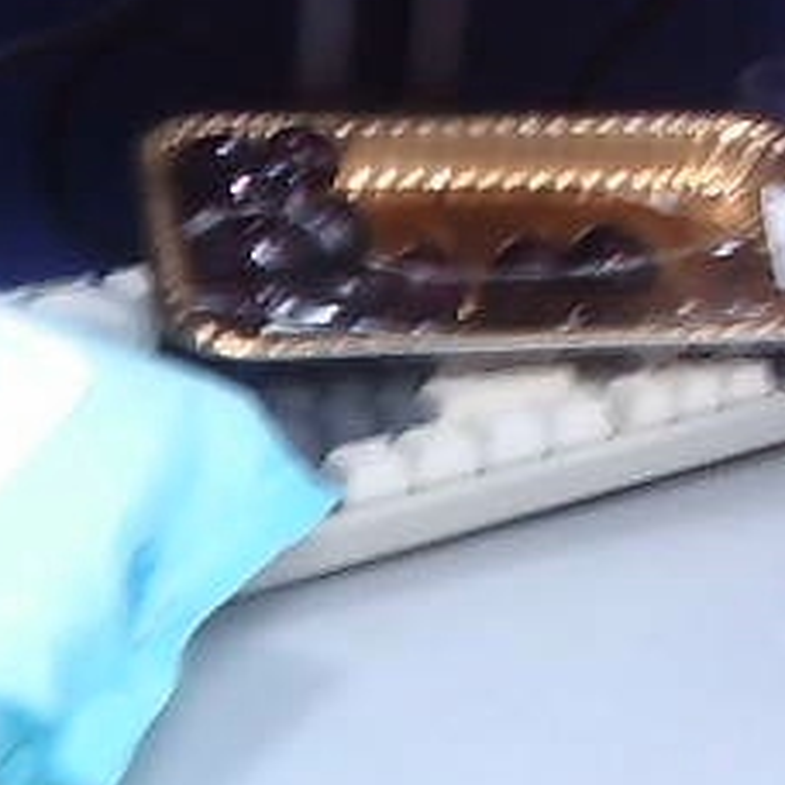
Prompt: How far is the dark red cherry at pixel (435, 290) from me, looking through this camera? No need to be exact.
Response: 47cm

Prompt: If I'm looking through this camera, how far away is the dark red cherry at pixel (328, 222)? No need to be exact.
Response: 49cm

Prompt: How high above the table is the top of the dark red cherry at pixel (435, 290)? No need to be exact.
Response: 7cm

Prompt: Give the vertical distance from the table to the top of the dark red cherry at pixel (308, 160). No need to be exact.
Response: 9cm

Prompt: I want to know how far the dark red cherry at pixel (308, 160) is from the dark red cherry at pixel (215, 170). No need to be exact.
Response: 4cm

